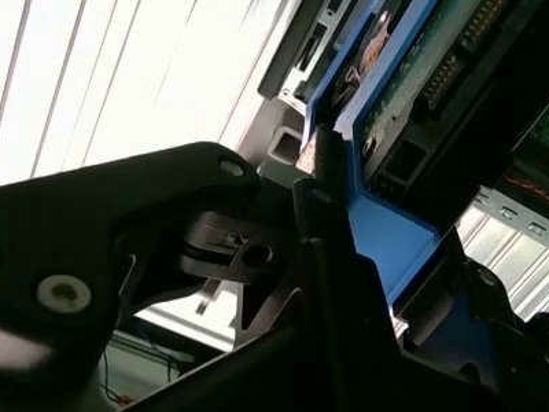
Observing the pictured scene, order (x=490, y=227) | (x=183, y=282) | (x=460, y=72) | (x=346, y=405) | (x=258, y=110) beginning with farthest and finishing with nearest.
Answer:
1. (x=490, y=227)
2. (x=258, y=110)
3. (x=460, y=72)
4. (x=183, y=282)
5. (x=346, y=405)

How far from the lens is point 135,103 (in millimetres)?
493

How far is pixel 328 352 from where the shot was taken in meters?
0.076

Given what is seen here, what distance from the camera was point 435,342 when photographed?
0.116 metres

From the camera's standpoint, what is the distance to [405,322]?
0.136 m

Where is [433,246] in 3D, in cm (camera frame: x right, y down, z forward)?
(4.0, 1.0, 13.5)

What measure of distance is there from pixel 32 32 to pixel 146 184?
43.9 cm

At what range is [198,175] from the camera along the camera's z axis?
0.337 feet

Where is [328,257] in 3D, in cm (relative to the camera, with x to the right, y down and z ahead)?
(1.0, 0.9, 9.5)

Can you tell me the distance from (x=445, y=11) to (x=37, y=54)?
0.427 metres

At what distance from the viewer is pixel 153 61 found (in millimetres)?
473

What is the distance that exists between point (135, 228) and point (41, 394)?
1.11 inches

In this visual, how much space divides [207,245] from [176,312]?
0.522 meters

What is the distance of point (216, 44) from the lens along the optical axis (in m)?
0.459

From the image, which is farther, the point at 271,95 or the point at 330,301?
the point at 271,95

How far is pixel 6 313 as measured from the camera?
6.7 centimetres

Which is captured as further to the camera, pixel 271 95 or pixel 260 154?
pixel 260 154

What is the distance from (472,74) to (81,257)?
0.096 metres

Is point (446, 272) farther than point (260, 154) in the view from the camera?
No

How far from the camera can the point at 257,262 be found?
110 mm

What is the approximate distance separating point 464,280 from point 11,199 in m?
0.091

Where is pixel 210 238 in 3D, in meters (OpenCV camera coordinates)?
(-0.012, 0.006, 0.105)

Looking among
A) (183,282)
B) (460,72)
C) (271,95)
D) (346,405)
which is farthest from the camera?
(271,95)
